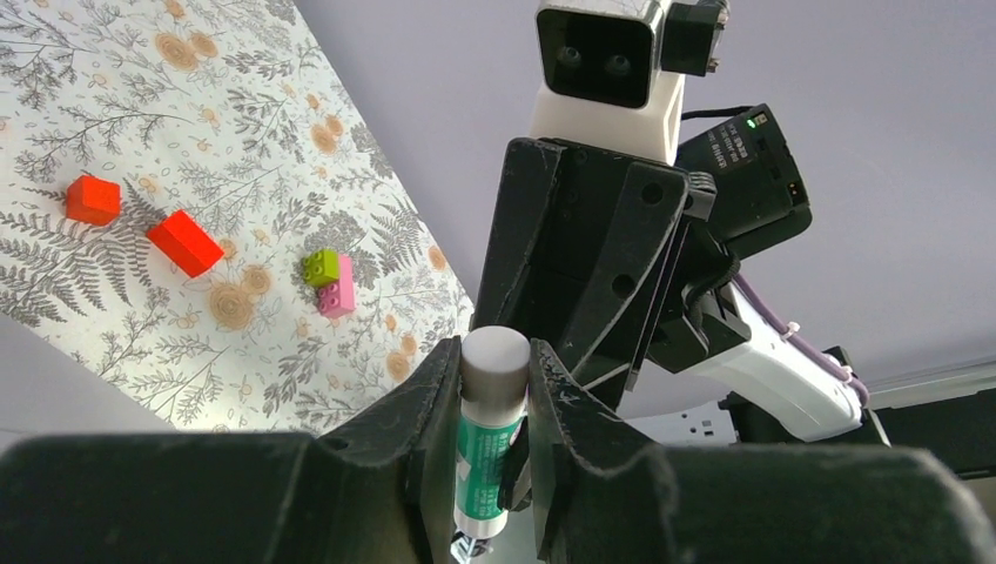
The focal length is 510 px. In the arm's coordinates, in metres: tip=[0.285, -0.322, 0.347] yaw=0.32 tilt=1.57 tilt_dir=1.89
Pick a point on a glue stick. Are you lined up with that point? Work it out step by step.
Glue stick: at (496, 346)
Spot straight below the gripper: (15, 524)
Gap right in the image ~ -0.008 m (measured parallel to the ground, though from here the point appears right of the landing spot)
Gap up in the image ~ -0.006 m (measured parallel to the ground, though from here the point appears above the landing spot)
Image right, in the arm's axes = (cos(yaw), sin(yaw)) = (cos(0.32), sin(0.32)) = (0.949, 0.315)
Image up, in the arm's axes = (-sin(yaw), cos(yaw)) = (-0.315, 0.949)
Move = gap right * image right + gap up * image up = -0.008 * (0.949, 0.315) + (-0.006) * (-0.315, 0.949) = (-0.006, -0.008) m
Goal = tip + move = (0.285, -0.322) + (-0.006, -0.008) = (0.279, -0.330) m
Length of the move = sqrt((-0.006)**2 + (-0.008)**2) = 0.010 m
Lined up (within 0.02 m)? 0.010 < 0.02, so yes
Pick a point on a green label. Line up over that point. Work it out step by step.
Green label: at (482, 443)
Spot straight below the gripper: (15, 524)
Gap right in the image ~ 0.010 m
Gap up in the image ~ -0.023 m (measured parallel to the ground, though from here the point appears above the landing spot)
Image right, in the arm's axes = (cos(yaw), sin(yaw)) = (cos(0.32), sin(0.32)) = (0.949, 0.315)
Image up, in the arm's axes = (-sin(yaw), cos(yaw)) = (-0.315, 0.949)
Move = gap right * image right + gap up * image up = 0.010 * (0.949, 0.315) + (-0.023) * (-0.315, 0.949) = (0.017, -0.019) m
Goal = tip + move = (0.285, -0.322) + (0.017, -0.019) = (0.302, -0.341) m
Length of the move = sqrt(0.017**2 + (-0.019)**2) = 0.025 m
Lined up before the move (within 0.02 m)? 0.025 >= 0.02, so no
